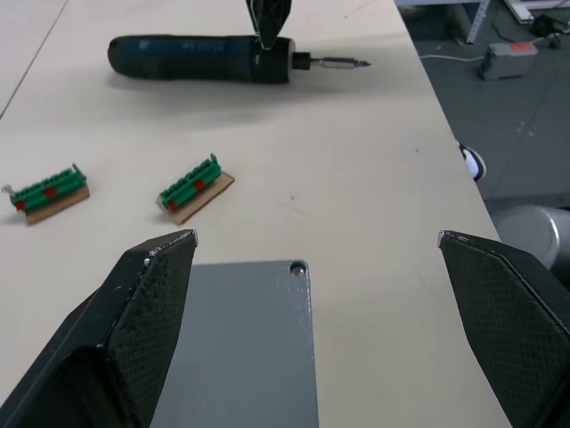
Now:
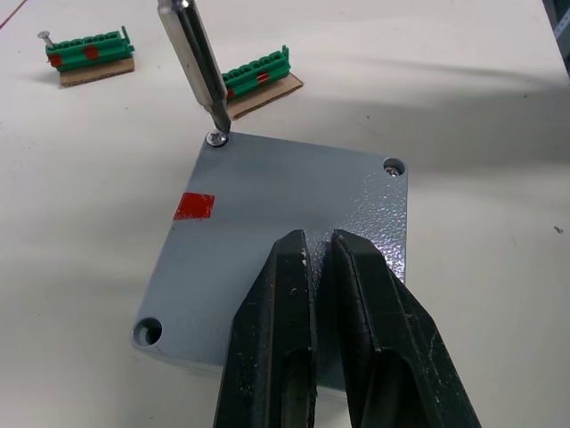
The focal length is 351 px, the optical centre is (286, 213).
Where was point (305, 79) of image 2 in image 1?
[236, 174]
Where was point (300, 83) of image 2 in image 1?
[232, 179]
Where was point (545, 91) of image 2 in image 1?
[433, 143]
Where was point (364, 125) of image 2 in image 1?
[290, 206]
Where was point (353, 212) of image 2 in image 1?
[269, 314]
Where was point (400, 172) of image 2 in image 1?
[304, 269]
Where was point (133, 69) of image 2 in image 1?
[88, 196]
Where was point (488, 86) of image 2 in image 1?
[387, 148]
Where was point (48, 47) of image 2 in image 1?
[12, 197]
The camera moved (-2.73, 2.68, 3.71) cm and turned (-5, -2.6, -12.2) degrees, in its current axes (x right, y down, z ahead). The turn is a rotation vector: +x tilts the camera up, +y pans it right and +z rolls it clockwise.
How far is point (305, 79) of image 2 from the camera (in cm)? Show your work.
Same point in image 1: (236, 174)
Lens distortion: small
With the camera's turn undone = (236, 174) rotated by (5, 2.6, 12.2) degrees = (264, 135)
Shift in y = 135 − 79 = 56 px
Pixels from centre = 135 − 213 = -78 px
Depth = (focal length × move down − pixels from centre × move ahead) ÷ shift = (351 × 2.68 − (-78) × 3.71) ÷ 56 = (940.68 − (-289.38)) ÷ 56 = 1230.06 ÷ 56 = 22.0 cm
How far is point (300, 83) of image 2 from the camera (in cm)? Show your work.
Same point in image 1: (232, 179)
Lens distortion: small
With the camera's turn undone = (232, 179) rotated by (5, 2.6, 12.2) degrees = (259, 139)
Shift in y = 139 − 83 = 56 px
Pixels from centre = 139 − 213 = -74 px
Depth = (focal length × move down − pixels from centre × move ahead) ÷ shift = (351 × 2.68 − (-74) × 3.71) ÷ 56 = (940.68 − (-274.54)) ÷ 56 = 1215.22 ÷ 56 = 21.7 cm
